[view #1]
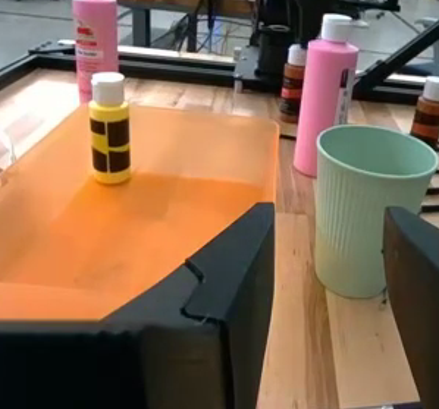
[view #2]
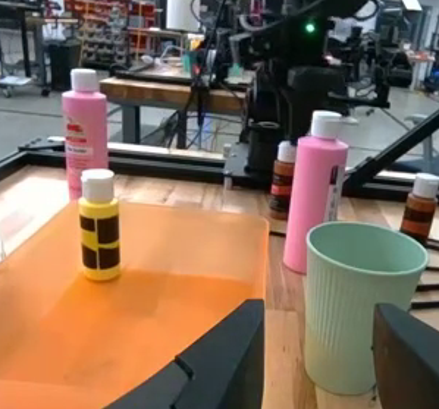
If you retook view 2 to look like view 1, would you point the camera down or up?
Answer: down
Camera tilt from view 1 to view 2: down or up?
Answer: up
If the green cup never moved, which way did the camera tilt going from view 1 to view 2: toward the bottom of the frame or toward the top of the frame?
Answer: toward the top of the frame
